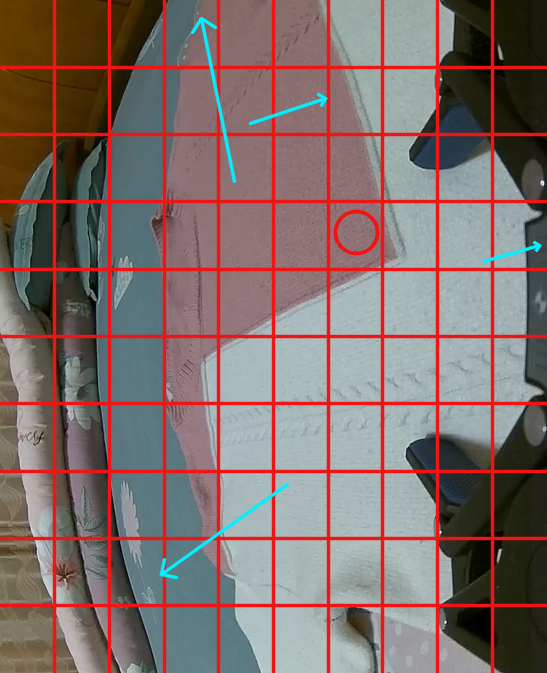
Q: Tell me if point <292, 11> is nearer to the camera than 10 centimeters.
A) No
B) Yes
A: A
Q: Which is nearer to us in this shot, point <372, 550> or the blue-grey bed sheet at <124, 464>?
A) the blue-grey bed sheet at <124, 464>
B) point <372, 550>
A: B
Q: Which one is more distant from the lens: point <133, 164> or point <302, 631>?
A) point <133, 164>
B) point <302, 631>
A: A
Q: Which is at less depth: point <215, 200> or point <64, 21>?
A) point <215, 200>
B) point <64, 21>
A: A
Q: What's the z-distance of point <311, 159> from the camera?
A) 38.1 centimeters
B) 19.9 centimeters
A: B
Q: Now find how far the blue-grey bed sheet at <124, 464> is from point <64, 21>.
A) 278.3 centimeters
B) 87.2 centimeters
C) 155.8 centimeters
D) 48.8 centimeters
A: B
